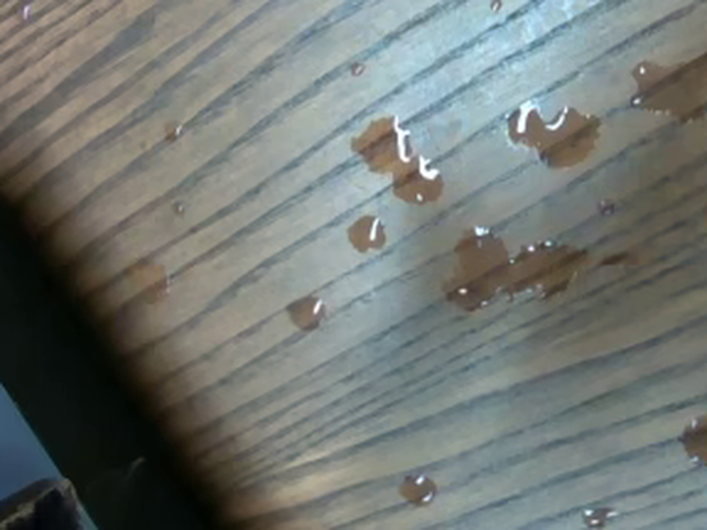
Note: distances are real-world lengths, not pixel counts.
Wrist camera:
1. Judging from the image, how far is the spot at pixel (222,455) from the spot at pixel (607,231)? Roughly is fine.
12 cm
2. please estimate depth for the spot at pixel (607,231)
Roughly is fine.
18 cm
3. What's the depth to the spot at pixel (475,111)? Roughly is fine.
18 cm
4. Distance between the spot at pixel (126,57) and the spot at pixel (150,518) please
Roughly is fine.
11 cm
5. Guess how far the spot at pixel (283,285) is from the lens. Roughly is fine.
21 cm
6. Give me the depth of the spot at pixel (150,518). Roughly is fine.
21 cm
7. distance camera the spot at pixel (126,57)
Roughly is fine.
21 cm
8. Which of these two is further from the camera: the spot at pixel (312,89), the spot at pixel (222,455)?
the spot at pixel (222,455)
